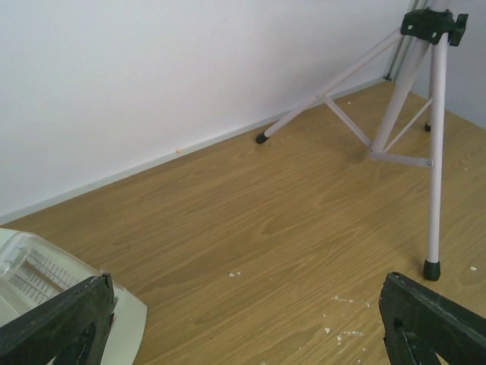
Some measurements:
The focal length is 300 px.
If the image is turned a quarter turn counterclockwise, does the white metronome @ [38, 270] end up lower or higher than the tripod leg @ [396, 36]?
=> Lower
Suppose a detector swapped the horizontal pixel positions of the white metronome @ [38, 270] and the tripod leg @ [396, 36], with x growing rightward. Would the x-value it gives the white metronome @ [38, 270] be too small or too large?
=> Too large
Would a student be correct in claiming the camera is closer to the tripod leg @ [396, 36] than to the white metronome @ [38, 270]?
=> No
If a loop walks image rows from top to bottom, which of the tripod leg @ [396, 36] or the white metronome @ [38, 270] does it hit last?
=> The white metronome
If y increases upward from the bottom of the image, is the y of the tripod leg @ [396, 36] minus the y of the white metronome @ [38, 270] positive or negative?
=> Positive
